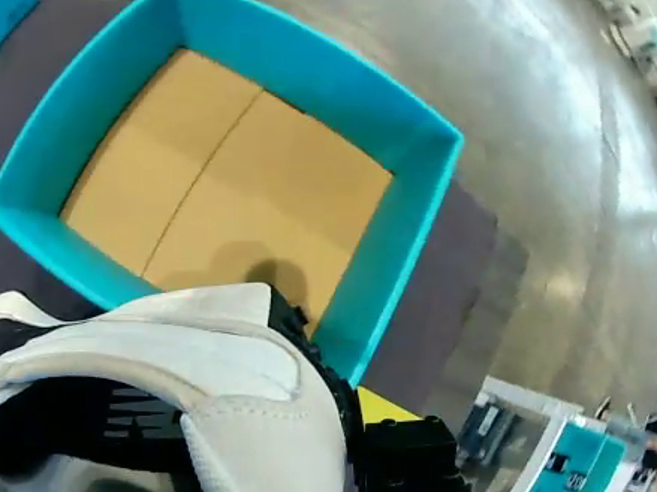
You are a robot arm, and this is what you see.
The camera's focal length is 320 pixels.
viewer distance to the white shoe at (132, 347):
0.07m
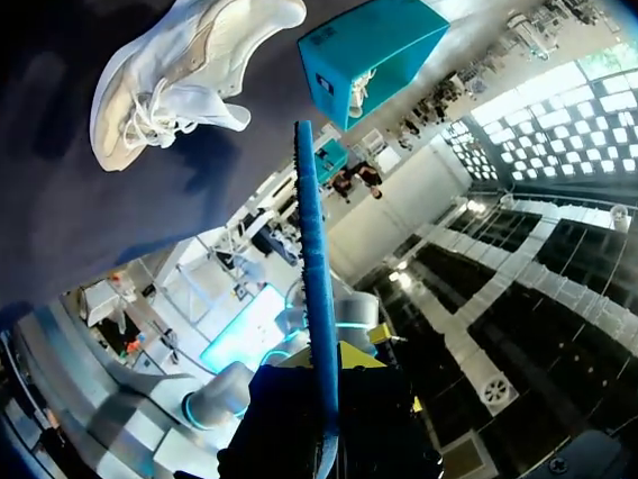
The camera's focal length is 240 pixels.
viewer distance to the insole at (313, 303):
0.06m
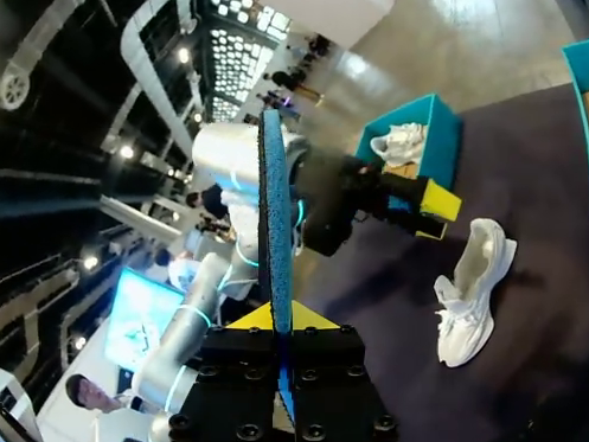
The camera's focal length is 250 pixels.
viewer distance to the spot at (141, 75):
4.62m
